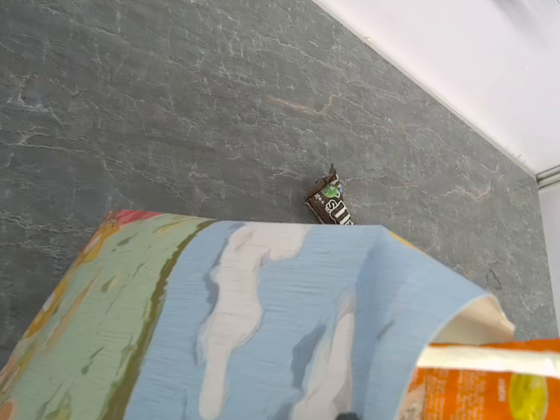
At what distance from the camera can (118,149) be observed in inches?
14.27

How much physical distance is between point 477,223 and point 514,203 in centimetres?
17.2

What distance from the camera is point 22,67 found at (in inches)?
13.66

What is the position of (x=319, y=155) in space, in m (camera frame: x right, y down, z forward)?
(0.055, -0.064, 0.475)

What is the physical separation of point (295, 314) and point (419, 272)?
0.041m

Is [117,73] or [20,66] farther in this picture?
[117,73]

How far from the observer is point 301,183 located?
449 mm

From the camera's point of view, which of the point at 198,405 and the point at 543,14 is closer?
the point at 198,405

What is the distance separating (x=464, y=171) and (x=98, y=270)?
0.621 m

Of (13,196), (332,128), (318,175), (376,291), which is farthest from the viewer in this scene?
(332,128)

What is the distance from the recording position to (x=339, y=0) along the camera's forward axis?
57.4cm

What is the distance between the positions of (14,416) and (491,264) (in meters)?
0.650

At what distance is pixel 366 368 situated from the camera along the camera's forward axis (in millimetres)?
90

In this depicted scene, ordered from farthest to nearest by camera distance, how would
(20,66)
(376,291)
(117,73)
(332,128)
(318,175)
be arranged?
(332,128)
(318,175)
(117,73)
(20,66)
(376,291)

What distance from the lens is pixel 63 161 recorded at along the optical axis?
1.112ft

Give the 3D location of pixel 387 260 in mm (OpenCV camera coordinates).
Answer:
(34, 15, 110)

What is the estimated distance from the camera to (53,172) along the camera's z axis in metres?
0.334

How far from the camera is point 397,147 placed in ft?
1.846

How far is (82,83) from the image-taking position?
0.365 metres

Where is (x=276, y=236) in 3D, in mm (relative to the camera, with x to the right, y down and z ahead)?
(1, 10, 146)

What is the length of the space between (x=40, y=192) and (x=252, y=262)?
0.249 m

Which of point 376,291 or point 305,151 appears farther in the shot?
point 305,151
